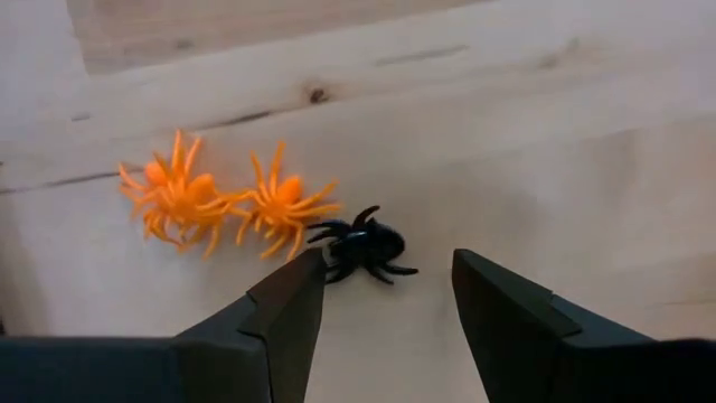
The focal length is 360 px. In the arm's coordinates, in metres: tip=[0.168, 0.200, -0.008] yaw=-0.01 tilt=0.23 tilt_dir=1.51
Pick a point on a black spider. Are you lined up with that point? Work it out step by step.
Black spider: at (366, 245)
Going straight down, the gripper lands at: (393, 267)
Gap right in the picture: about -0.008 m
Gap up in the picture: about 0.008 m
Picture right, in the arm's axes = (cos(yaw), sin(yaw)) = (cos(-0.01), sin(-0.01)) = (1.000, -0.010)
Picture up, in the arm's axes = (-sin(yaw), cos(yaw)) = (0.010, 1.000)
Move = gap right * picture right + gap up * picture up = -0.008 * (1.000, -0.010) + 0.008 * (0.010, 1.000) = (-0.008, 0.008) m
Goal = tip + move = (0.168, 0.200) + (-0.008, 0.008) = (0.160, 0.208) m
Length of the move = sqrt((-0.008)^2 + 0.008^2) = 0.011 m
Lined up (within 0.02 m)? 0.011 < 0.02, so yes
